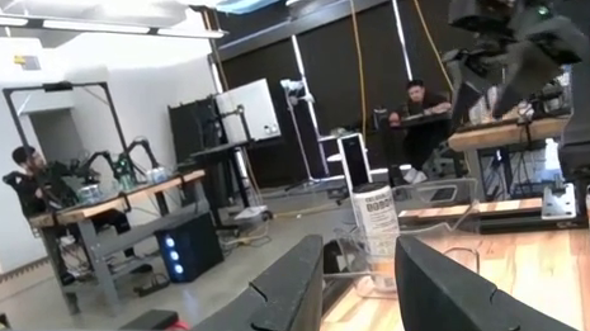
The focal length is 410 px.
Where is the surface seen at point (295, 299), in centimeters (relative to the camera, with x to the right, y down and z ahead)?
(0.0, 2.3, 6.9)

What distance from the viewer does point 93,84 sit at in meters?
4.615

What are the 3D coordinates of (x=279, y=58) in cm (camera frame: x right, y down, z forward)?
(-17.2, -126.6, 498.2)

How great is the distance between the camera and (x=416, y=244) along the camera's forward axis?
3.79 inches

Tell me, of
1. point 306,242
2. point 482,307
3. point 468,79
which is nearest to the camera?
point 482,307

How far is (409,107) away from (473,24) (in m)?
3.942

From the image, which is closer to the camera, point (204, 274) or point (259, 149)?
point (204, 274)

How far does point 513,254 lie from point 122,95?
4895 mm

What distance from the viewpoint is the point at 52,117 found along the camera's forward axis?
14.163ft

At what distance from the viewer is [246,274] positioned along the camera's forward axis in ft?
11.060

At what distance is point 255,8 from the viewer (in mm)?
5046

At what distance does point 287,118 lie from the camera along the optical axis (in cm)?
502.7

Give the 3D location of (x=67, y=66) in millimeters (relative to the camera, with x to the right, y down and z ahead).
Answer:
(-2420, -1054, 4594)

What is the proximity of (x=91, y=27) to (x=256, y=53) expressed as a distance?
1.772 meters

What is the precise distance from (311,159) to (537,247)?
433.6 centimetres

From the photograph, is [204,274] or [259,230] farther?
[259,230]

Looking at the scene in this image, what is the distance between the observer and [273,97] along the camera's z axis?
5099 mm

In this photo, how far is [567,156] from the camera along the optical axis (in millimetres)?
611

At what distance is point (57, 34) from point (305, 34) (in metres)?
2.646

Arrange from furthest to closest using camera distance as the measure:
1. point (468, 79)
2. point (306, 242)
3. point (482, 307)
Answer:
point (468, 79) → point (306, 242) → point (482, 307)

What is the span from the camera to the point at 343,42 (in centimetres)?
456.3

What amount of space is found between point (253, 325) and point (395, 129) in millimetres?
4169
